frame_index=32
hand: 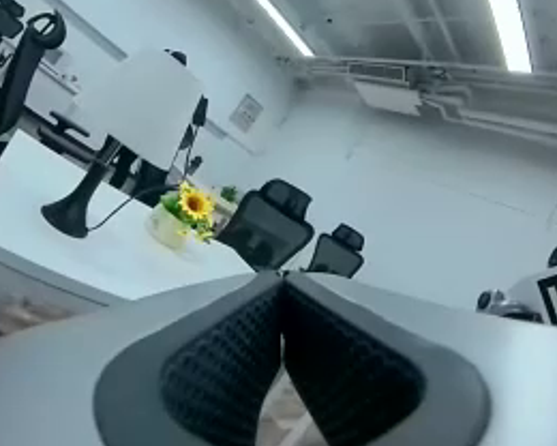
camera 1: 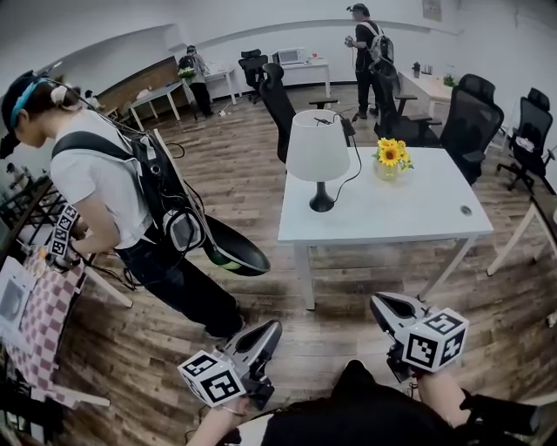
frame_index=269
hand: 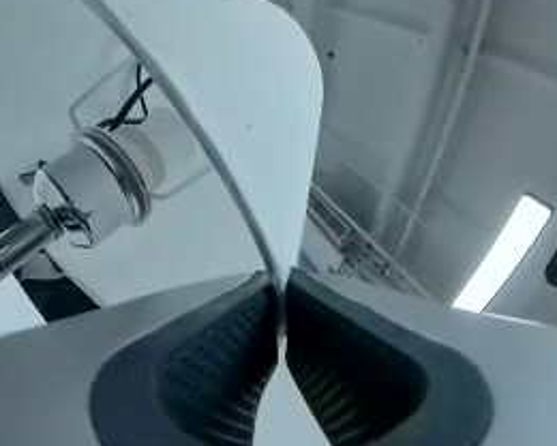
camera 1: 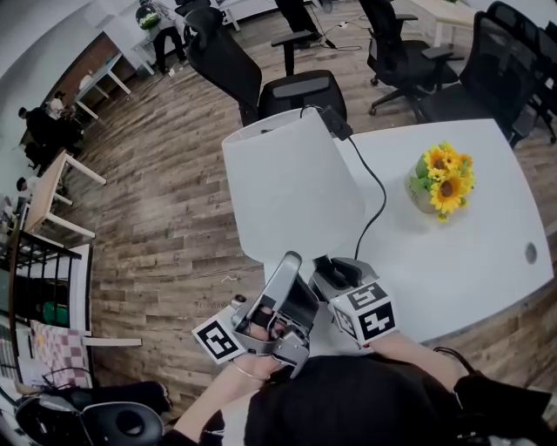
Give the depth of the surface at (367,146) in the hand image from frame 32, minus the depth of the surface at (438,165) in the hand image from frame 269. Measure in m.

1.34

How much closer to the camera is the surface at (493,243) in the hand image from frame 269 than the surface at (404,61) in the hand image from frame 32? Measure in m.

1.20

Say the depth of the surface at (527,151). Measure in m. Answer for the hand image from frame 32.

2.94

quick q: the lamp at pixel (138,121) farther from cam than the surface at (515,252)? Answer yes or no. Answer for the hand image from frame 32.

no

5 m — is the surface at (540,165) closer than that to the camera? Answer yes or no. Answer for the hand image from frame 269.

yes

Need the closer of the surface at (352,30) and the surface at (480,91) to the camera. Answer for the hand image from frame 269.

surface at (480,91)

